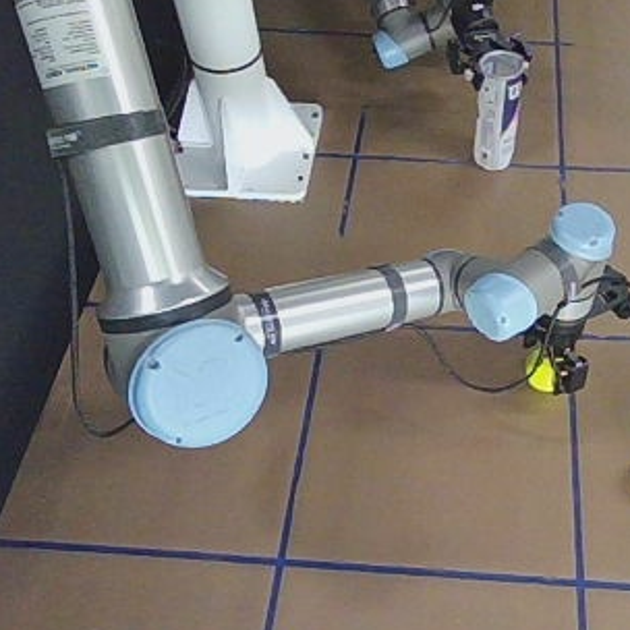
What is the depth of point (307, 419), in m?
1.150
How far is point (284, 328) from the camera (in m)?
0.848
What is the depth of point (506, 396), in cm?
116.8
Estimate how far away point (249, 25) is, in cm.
123.4
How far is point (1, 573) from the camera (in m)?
1.012
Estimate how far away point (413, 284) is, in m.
0.930
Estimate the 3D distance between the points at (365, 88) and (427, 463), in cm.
87.4
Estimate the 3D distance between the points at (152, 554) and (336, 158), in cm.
80.7
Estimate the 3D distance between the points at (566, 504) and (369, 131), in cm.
84.8
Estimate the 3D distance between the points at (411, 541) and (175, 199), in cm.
58.7
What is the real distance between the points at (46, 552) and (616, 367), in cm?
86.2
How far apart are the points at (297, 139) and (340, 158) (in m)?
0.088
